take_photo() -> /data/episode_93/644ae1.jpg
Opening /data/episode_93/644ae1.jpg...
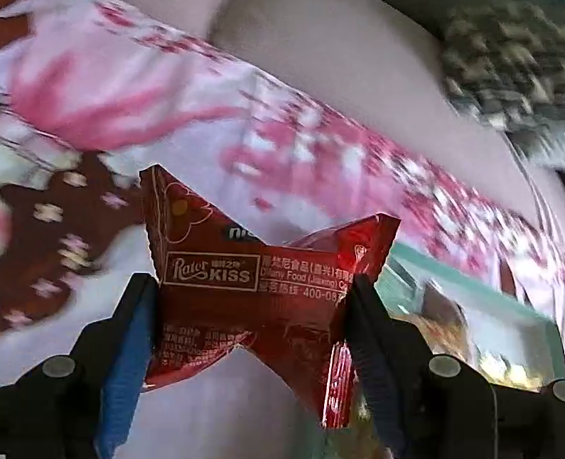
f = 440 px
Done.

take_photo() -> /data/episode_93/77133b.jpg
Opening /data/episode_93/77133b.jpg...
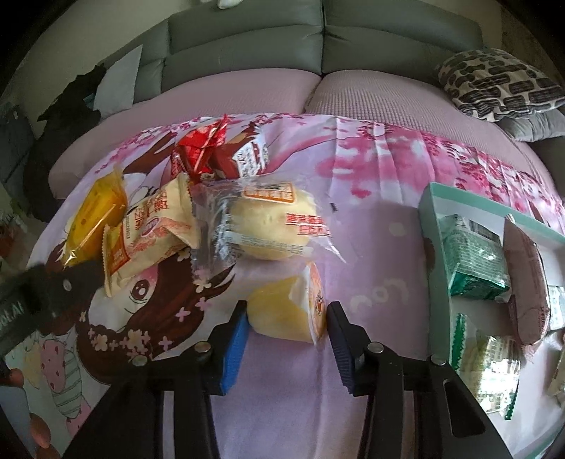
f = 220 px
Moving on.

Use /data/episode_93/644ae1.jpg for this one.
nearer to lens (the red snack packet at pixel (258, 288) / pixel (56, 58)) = the red snack packet at pixel (258, 288)
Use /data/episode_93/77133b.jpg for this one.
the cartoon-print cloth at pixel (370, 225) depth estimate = 6.1 in
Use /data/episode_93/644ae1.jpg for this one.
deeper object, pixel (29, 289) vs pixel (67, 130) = pixel (67, 130)
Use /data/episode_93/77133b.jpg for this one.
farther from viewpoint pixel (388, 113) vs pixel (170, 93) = pixel (170, 93)
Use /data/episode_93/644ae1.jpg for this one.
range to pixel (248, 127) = 14.4 in
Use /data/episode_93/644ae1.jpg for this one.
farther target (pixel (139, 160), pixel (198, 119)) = pixel (198, 119)
